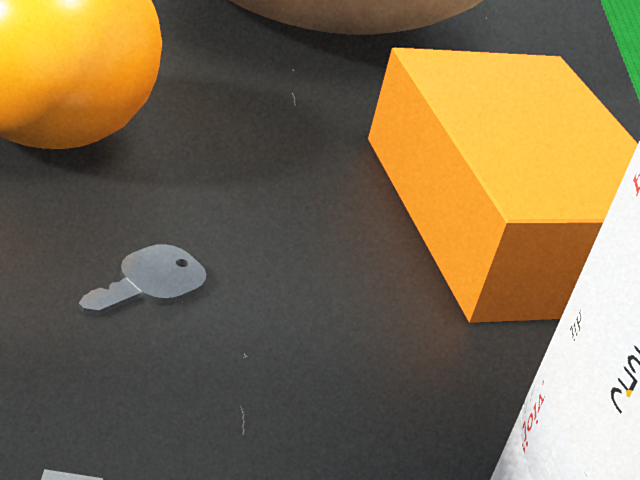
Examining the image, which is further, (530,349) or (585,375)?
(530,349)

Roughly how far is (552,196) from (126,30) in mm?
144

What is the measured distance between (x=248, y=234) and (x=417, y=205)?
62mm

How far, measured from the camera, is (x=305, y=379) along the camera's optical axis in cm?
30.4

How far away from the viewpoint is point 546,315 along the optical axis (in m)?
0.35

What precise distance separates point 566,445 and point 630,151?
0.557 feet

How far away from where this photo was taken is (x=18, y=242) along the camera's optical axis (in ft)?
1.07

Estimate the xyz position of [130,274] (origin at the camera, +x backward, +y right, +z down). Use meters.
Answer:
(-0.320, -0.057, 0.010)

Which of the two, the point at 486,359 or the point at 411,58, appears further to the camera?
the point at 411,58

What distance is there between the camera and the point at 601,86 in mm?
500

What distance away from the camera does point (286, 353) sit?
12.24 inches

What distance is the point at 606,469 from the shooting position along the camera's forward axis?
0.21 meters

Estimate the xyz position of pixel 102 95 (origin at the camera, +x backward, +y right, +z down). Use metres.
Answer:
(-0.339, -0.069, -0.046)

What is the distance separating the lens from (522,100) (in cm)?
37.9

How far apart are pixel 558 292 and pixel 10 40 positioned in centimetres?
18.8

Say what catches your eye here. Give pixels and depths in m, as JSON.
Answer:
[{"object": "box", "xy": [500, 173], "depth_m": 0.335}]

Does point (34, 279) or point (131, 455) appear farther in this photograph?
point (34, 279)

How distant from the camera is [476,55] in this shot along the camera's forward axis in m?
0.40
